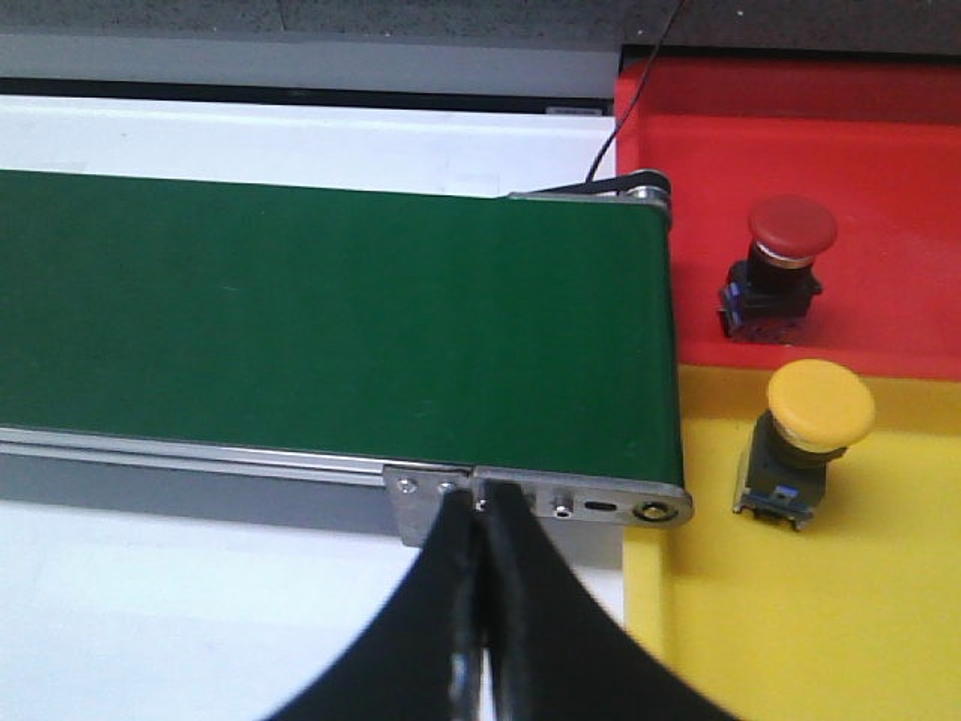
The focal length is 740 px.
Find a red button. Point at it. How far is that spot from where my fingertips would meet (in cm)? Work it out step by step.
Where the fingertips would meet: pixel (494, 546), depth ≈ 11.7 cm
Red button: pixel (796, 226), depth ≈ 33.2 cm
Ahead = object depth − fingertip depth = 33.2 − 11.7 = 21.5 cm
Right of the fingertips ≈ 14.0 cm
Down from the fingertips ≈ -8.4 cm
Distance = √(ahead² + right² + down²) = √(21.5² + 14.0² + (-8.4)²) = 27.0 cm
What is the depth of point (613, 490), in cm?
26.8
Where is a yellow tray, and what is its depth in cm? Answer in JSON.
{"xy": [832, 619], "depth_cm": 30.2}
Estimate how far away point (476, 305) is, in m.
0.323
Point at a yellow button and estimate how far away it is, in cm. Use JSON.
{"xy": [819, 401], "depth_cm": 27.6}
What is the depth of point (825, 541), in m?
0.322
